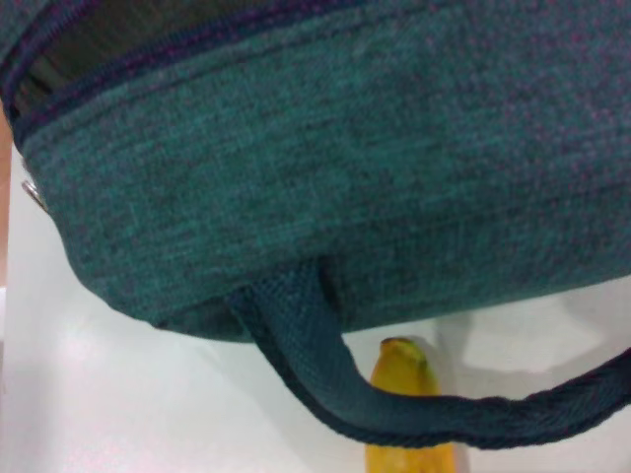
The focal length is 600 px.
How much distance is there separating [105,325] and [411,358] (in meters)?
0.143

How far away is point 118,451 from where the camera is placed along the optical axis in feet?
0.867

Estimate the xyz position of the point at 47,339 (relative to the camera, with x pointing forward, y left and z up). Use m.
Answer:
(0.285, 0.129, -0.047)

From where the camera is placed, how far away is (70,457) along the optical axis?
26.6 cm

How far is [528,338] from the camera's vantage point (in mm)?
263

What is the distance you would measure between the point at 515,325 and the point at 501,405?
0.239 feet

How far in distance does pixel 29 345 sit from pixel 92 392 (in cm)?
4.2

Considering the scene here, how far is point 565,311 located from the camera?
26.4cm

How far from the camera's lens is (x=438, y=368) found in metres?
0.264

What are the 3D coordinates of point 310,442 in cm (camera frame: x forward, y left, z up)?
(26.0, 0.5, -8.8)

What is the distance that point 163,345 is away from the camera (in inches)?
10.95

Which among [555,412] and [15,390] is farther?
[15,390]

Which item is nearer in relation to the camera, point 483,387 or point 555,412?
point 555,412

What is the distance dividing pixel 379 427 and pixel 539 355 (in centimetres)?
11.4

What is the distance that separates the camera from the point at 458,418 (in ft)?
0.636

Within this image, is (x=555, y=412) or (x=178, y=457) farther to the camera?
(x=178, y=457)

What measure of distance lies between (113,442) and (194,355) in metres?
0.050

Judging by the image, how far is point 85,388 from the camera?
0.273m

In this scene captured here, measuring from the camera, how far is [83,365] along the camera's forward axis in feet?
0.909

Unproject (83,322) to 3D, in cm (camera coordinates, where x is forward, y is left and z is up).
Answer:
(28.4, 11.3, -3.9)
